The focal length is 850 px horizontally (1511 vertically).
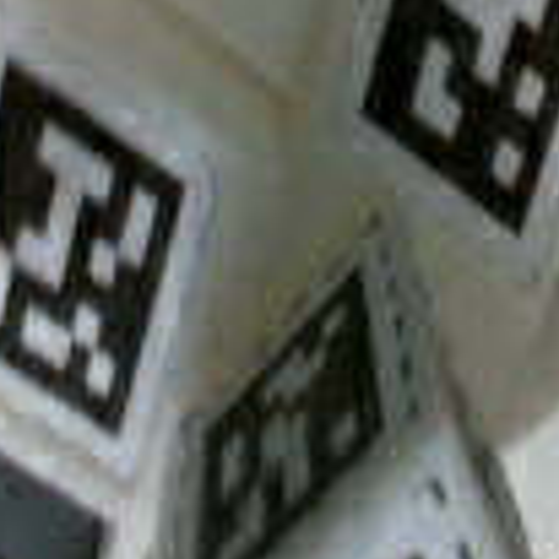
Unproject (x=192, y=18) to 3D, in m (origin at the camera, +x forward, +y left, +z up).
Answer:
(0.100, 0.010, 0.017)

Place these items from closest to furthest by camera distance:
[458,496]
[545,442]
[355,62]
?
[458,496] → [355,62] → [545,442]

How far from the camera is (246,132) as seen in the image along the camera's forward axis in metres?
0.096

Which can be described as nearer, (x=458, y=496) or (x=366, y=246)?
(x=458, y=496)

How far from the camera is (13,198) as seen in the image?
9.5 centimetres

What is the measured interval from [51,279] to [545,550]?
13.2 centimetres

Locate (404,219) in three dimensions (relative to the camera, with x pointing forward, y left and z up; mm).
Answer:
(93, -14, 4)

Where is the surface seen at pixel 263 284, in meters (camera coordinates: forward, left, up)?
(0.098, 0.002, 0.000)

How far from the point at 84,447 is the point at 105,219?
1.7 cm

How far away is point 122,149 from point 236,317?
1.7 cm

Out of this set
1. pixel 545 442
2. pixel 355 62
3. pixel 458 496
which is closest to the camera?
pixel 458 496

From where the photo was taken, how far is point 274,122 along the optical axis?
99mm

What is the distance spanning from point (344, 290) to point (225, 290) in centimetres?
1.5

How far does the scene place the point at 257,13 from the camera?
9.9cm

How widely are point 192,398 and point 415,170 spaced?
0.098 feet

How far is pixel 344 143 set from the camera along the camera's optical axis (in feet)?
0.308

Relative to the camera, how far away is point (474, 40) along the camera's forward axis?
0.091 metres

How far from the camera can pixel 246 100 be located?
0.322ft

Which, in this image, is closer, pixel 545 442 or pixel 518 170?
pixel 518 170

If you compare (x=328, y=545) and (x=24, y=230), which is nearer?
(x=328, y=545)

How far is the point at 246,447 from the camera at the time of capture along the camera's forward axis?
0.087 metres

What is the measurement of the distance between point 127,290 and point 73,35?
1.7cm

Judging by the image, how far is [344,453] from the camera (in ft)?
0.246
